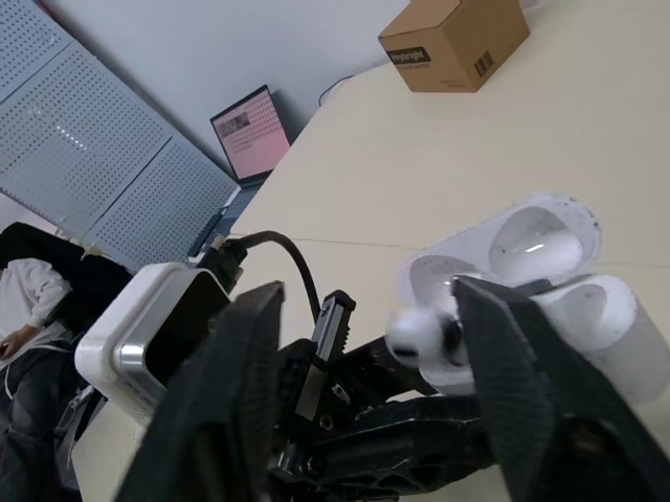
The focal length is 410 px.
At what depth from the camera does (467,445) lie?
0.308 ft

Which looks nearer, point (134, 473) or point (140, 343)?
point (134, 473)

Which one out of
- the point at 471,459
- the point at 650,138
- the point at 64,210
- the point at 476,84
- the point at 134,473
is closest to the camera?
the point at 134,473

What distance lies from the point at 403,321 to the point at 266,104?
3.163 ft

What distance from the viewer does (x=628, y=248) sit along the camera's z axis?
252 mm

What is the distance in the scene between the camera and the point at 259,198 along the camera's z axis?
0.725 meters

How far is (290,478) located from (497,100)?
0.440 m

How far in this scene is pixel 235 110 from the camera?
1.073 metres

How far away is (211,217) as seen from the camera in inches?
54.08

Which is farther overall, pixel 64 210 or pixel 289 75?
pixel 64 210

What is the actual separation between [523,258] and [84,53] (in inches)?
57.42

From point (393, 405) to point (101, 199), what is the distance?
1.333 metres

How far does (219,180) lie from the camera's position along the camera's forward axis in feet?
4.654

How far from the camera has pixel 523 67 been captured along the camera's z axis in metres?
0.453

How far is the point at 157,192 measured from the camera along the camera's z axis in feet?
4.280

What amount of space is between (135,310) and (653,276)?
269 mm

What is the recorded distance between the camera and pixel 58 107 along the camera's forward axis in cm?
114.6

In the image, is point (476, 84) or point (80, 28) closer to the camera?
point (476, 84)

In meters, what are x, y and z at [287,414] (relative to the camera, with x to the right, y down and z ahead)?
(-0.016, 0.053, 0.134)

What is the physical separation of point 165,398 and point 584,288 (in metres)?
0.086

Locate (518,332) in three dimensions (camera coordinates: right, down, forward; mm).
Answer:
(35, 15, 78)

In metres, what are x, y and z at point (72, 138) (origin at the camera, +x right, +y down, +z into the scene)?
(-0.766, -0.335, 1.169)

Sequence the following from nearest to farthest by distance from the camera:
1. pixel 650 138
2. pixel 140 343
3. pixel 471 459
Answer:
pixel 471 459
pixel 140 343
pixel 650 138
